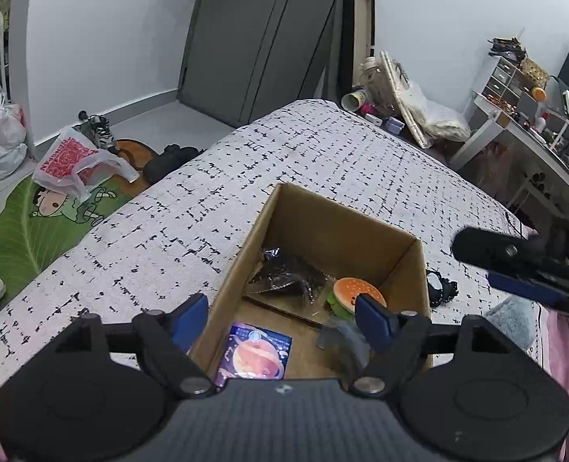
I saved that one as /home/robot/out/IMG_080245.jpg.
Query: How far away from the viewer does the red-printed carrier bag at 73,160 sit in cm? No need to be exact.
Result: 78 centimetres
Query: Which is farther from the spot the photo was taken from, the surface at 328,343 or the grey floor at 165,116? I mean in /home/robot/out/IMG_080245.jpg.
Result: the grey floor at 165,116
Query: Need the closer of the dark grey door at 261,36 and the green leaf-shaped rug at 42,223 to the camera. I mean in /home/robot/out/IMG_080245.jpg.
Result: the green leaf-shaped rug
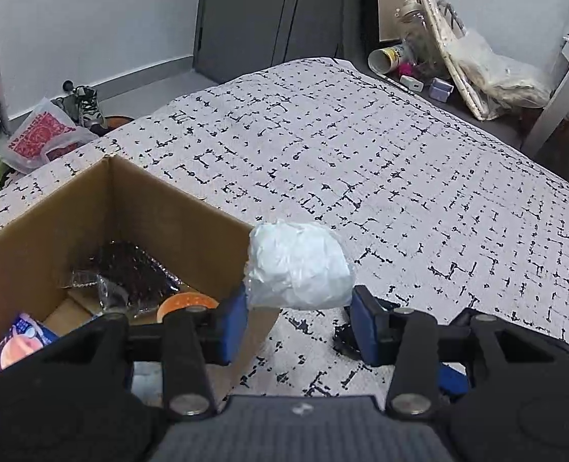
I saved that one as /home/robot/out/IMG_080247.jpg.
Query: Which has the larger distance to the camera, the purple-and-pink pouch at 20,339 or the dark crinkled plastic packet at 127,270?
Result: the dark crinkled plastic packet
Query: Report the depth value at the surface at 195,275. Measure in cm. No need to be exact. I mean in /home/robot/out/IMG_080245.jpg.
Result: 28 centimetres
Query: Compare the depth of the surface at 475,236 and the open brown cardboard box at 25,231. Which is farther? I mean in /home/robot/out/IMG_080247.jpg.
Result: the surface at 475,236
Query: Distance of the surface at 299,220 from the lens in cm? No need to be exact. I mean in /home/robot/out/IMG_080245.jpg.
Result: 29 centimetres
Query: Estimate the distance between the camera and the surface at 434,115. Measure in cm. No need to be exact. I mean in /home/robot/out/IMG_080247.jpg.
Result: 58 centimetres
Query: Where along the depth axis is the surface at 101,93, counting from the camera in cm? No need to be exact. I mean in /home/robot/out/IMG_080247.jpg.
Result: 125 centimetres
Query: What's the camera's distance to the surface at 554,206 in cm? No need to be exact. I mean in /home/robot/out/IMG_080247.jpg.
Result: 44 centimetres
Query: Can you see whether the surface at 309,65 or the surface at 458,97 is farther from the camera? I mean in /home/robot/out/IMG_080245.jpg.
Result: the surface at 309,65
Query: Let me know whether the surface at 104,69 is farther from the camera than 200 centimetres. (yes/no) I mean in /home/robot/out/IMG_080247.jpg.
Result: no
